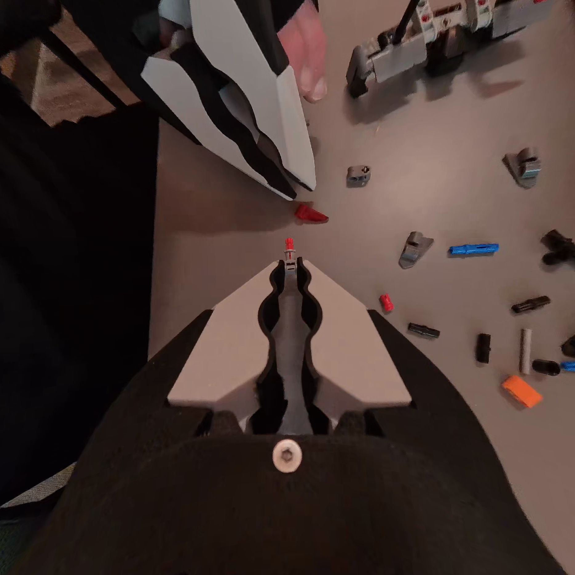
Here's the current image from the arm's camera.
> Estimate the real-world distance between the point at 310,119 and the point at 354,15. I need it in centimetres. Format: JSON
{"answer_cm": 9.0}
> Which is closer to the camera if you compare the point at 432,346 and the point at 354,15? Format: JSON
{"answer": "point at 432,346"}
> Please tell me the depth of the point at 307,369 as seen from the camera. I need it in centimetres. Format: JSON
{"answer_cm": 7.5}
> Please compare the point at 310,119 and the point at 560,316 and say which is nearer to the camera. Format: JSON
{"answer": "point at 560,316"}
